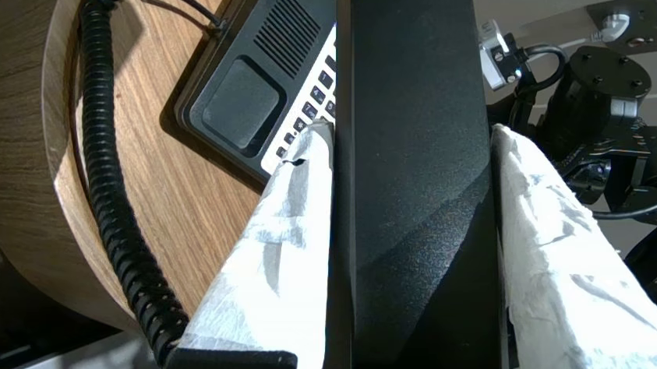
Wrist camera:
How much farther the point at [259, 136] is than the point at [83, 127] from the camera: 70 millimetres.
Behind the glossy black phone handset at [411, 33], at a greater camera distance, sits the point at [24, 182], by 194 millimetres.
The distance between the lens and the point at [137, 0] is 336 millimetres.
The point at [68, 216] sits 298 millimetres from the camera.
The depth gap between the point at [358, 94] and the farther point at [27, 15] is 206 millimetres.
